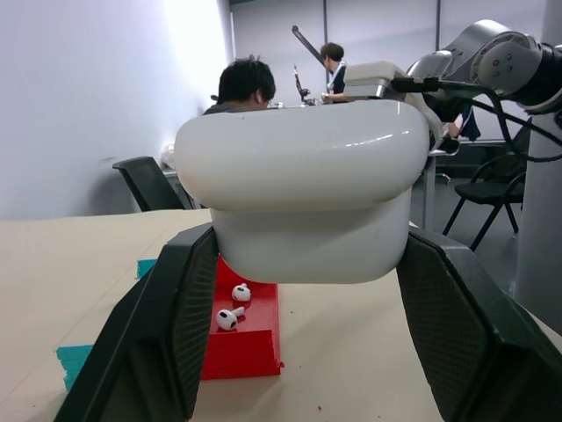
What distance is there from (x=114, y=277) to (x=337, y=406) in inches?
14.25

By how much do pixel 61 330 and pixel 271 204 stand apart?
39.0 cm

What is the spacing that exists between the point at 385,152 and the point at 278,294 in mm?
346

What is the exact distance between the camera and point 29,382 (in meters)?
0.290

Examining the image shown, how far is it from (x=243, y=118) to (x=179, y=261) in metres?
0.035

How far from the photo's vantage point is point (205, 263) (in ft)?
0.281

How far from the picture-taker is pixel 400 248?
8.6 centimetres

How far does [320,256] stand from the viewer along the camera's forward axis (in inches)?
3.35

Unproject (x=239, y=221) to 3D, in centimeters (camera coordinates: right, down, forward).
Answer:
(-1.0, 0.2, 8.6)

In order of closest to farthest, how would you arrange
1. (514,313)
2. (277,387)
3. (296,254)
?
(514,313)
(296,254)
(277,387)

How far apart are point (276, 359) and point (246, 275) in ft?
0.655

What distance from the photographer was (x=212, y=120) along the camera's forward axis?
0.265 feet

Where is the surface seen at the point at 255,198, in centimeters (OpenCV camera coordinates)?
(-0.5, -0.3, 7.6)

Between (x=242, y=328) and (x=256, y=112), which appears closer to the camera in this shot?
(x=256, y=112)

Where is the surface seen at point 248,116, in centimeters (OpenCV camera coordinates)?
(-0.7, -2.2, 7.9)

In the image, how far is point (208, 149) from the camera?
7.5 cm

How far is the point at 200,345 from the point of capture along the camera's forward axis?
77mm

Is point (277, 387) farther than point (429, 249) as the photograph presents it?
Yes

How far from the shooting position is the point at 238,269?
9.3 centimetres

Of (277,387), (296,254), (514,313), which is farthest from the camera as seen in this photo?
(277,387)

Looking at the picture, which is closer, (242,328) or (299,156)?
(299,156)

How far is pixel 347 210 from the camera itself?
8.0 centimetres

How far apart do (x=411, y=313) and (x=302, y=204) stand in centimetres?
4.0
